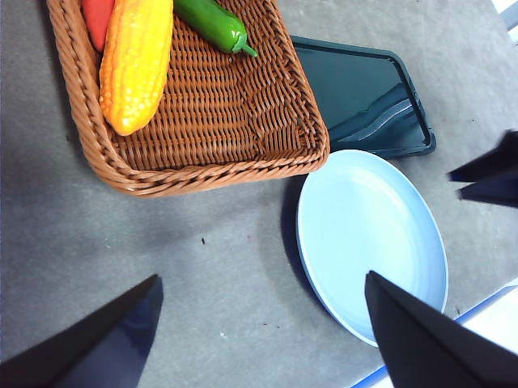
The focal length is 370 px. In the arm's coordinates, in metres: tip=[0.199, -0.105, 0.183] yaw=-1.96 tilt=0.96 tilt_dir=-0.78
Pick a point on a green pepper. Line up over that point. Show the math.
Green pepper: pixel (214, 22)
Going straight down, the gripper lands at: (150, 342)
Gap right in the image ≈ 0.007 m
Gap up in the image ≈ 0.269 m
Image right, in the arm's axes = (cos(yaw), sin(yaw)) = (cos(-1.96), sin(-1.96)) = (-0.379, -0.925)
Image up, in the arm's axes = (-sin(yaw), cos(yaw)) = (0.925, -0.379)
Move = gap right * image right + gap up * image up = 0.007 * (-0.379, -0.925) + 0.269 * (0.925, -0.379) = (0.246, -0.108) m
Goal = tip + move = (0.199, -0.105) + (0.246, -0.108) = (0.445, -0.213) m
Distance to move = sqrt(0.246^2 + (-0.108)^2) = 0.269 m
Lined up before moving (within 0.02 m)? 0.269 >= 0.02, so no
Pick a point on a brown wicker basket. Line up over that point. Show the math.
Brown wicker basket: pixel (238, 119)
Going straight down, the gripper lands at: (150, 342)
Gap right in the image ≈ 0.050 m
Gap up in the image ≈ 0.202 m
Image right, in the arm's axes = (cos(yaw), sin(yaw)) = (cos(-1.96), sin(-1.96)) = (-0.379, -0.925)
Image up, in the arm's axes = (-sin(yaw), cos(yaw)) = (0.925, -0.379)
Move = gap right * image right + gap up * image up = 0.050 * (-0.379, -0.925) + 0.202 * (0.925, -0.379) = (0.168, -0.123) m
Goal = tip + move = (0.199, -0.105) + (0.168, -0.123) = (0.367, -0.228) m
Distance to move = sqrt(0.168^2 + (-0.123)^2) = 0.208 m
Lined up before moving (within 0.02 m)? 0.208 >= 0.02, so no
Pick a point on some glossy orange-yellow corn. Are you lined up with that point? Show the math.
Glossy orange-yellow corn: pixel (135, 60)
Going straight down, the gripper lands at: (150, 342)
Gap right in the image ≈ -0.052 m
Gap up in the image ≈ 0.179 m
Image right, in the arm's axes = (cos(yaw), sin(yaw)) = (cos(-1.96), sin(-1.96)) = (-0.379, -0.925)
Image up, in the arm's axes = (-sin(yaw), cos(yaw)) = (0.925, -0.379)
Move = gap right * image right + gap up * image up = -0.052 * (-0.379, -0.925) + 0.179 * (0.925, -0.379) = (0.185, -0.020) m
Goal = tip + move = (0.199, -0.105) + (0.185, -0.020) = (0.384, -0.125) m
Distance to move = sqrt(0.185^2 + (-0.020)^2) = 0.186 m
Lined up (within 0.02 m)? 0.186 >= 0.02, so no
